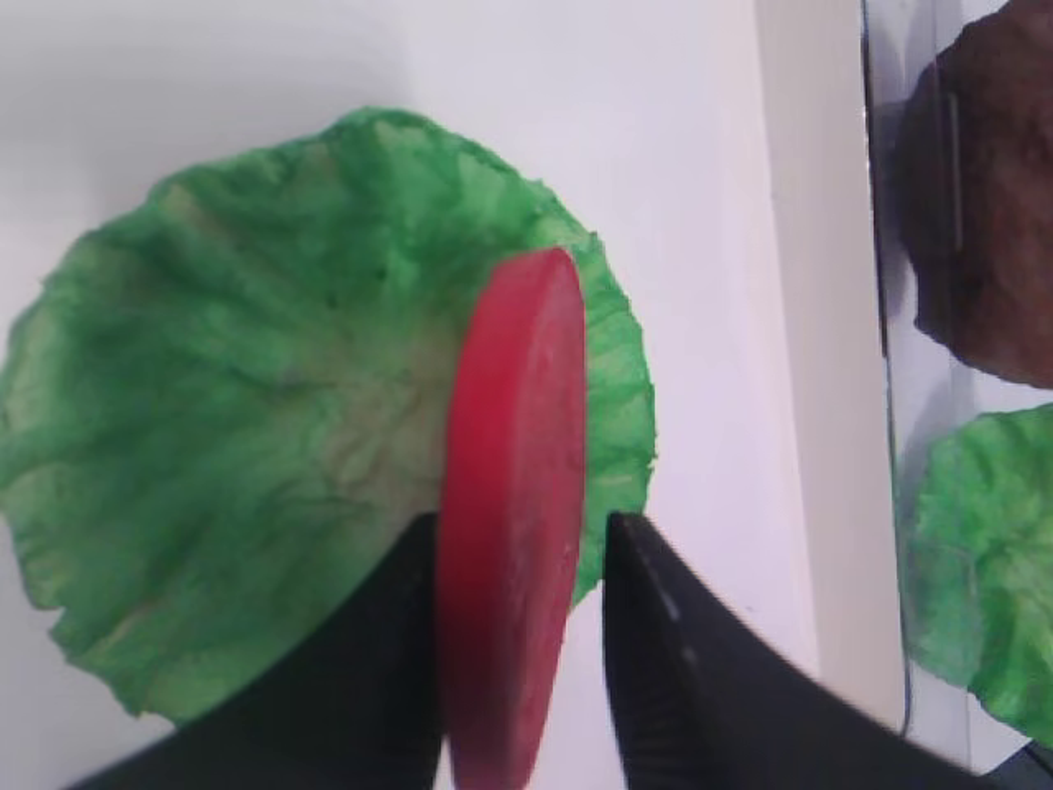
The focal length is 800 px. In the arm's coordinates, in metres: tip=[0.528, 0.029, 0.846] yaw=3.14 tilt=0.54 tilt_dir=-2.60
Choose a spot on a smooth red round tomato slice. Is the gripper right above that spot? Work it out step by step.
Smooth red round tomato slice: pixel (507, 529)
Going straight down, the gripper lands at: (441, 486)
Error right in the image ≈ -0.018 m (measured parallel to the ground, though from here the point appears right of the landing spot)
Error up in the image ≈ 0.013 m (measured parallel to the ground, though from here the point appears below the landing spot)
Image right, in the arm's axes = (cos(yaw), sin(yaw)) = (cos(3.14), sin(3.14)) = (-1.000, 0.002)
Image up, in the arm's axes = (-sin(yaw), cos(yaw)) = (-0.002, -1.000)
Move = error right × image right + error up × image up = -0.018 × (-1.000, 0.002) + 0.013 × (-0.002, -1.000) = (0.018, -0.013) m
Target = tip + move = (0.528, 0.029) + (0.018, -0.013) = (0.546, 0.016) m
Distance to move = √(0.018² + (-0.013)²) = 0.022 m
Lined up (within 0.02 m)? 0.022 ≥ 0.02, so no
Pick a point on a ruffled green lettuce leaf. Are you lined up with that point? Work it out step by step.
Ruffled green lettuce leaf: pixel (247, 445)
Going straight down, the gripper lands at: (441, 486)
Error right in the image ≈ -0.035 m
Error up in the image ≈ 0.012 m
Image right, in the arm's axes = (cos(yaw), sin(yaw)) = (cos(3.14), sin(3.14)) = (-1.000, 0.002)
Image up, in the arm's axes = (-sin(yaw), cos(yaw)) = (-0.002, -1.000)
Move = error right × image right + error up × image up = -0.035 × (-1.000, 0.002) + 0.012 × (-0.002, -1.000) = (0.035, -0.012) m
Target = tip + move = (0.528, 0.029) + (0.035, -0.012) = (0.563, 0.017) m
Distance to move = √(0.035² + (-0.012)²) = 0.037 m
Lined up (within 0.02 m)? 0.037 ≥ 0.02, so no
